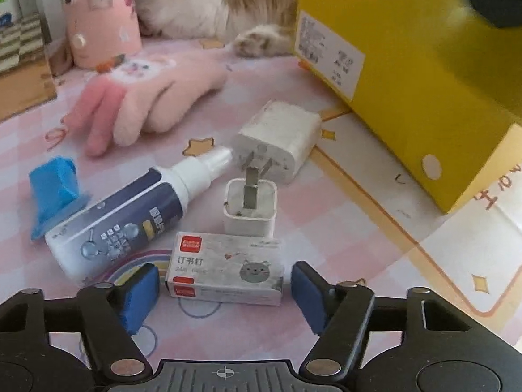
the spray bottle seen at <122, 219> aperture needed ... 3.1 centimetres
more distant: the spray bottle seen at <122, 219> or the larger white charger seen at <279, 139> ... the larger white charger
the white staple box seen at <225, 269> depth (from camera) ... 14.7 centimetres
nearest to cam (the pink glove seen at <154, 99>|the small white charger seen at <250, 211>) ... the small white charger
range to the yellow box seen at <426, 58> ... 16.6 centimetres
